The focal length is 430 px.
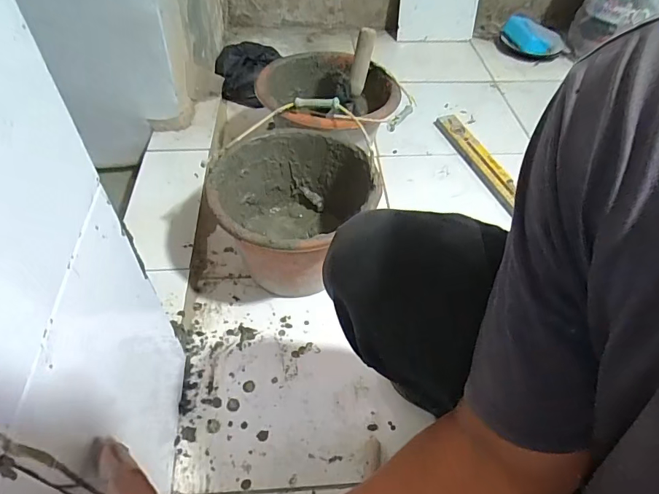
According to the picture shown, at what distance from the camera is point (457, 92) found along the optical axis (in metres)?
1.271

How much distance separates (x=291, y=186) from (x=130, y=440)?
1.620ft

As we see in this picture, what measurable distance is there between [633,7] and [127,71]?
4.562 ft

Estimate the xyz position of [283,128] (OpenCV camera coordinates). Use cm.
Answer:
(-8.3, -21.6, 77.9)

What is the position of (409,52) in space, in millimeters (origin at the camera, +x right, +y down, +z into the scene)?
(270, -656, 1444)

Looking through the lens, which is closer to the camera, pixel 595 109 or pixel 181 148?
pixel 595 109

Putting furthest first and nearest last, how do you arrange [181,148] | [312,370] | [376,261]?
[181,148]
[312,370]
[376,261]

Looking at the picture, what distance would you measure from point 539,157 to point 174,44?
99.2 cm

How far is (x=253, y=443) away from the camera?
59.1 centimetres

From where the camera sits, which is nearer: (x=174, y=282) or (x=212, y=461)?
(x=212, y=461)

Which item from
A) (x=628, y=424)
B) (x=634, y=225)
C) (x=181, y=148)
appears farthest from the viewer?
(x=181, y=148)

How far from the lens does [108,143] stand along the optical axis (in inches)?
41.46

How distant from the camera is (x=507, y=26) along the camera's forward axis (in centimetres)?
146.6

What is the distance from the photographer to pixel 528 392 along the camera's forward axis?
0.883 ft

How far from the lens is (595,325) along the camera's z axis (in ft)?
0.717

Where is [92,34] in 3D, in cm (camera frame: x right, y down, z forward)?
(-48.7, -43.8, 88.2)

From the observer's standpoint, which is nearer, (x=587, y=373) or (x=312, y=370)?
(x=587, y=373)

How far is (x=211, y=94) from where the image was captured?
3.738ft

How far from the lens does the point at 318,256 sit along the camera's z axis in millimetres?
657

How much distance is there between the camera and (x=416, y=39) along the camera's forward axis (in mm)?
1468

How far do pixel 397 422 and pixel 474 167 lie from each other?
24.91 inches

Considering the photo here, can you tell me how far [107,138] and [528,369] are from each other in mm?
1079

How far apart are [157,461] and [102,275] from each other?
0.304m
